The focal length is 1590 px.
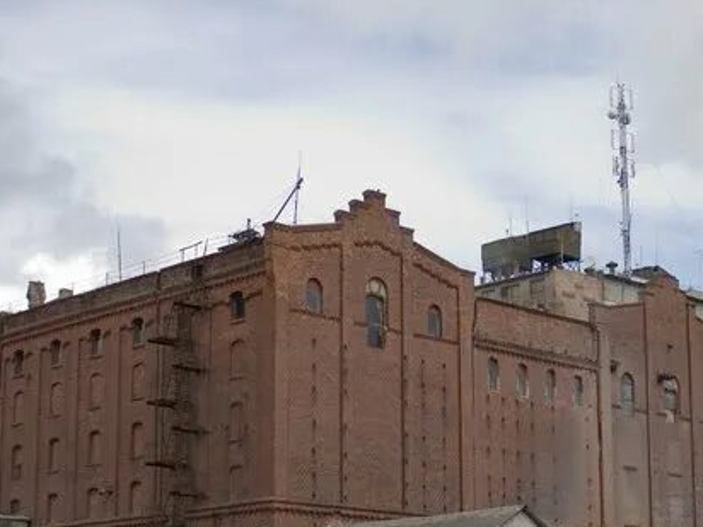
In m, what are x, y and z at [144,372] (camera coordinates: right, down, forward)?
(-7.73, 4.09, 59.49)

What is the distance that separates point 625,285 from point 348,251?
2341 centimetres

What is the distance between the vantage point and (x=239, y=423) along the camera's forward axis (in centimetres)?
5544

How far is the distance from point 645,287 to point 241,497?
77.9 ft

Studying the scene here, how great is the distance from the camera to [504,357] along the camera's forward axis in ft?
205

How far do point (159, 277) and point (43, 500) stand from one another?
10930 millimetres

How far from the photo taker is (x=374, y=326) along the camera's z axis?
57.7m

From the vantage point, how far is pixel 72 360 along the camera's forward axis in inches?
2497

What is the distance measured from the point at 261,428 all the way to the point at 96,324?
11.1m

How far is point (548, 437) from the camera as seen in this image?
6339cm

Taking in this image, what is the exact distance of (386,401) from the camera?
5729cm

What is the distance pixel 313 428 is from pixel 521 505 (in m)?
9.22

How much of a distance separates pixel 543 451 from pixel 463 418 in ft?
16.2

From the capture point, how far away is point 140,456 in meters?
58.8

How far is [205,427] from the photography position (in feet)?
186

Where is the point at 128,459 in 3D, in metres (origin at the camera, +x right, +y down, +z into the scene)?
(-8.29, 7.32, 59.26)

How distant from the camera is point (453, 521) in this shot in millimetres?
49381

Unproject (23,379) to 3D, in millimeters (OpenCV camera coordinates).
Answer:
(-13612, 4830, 66292)
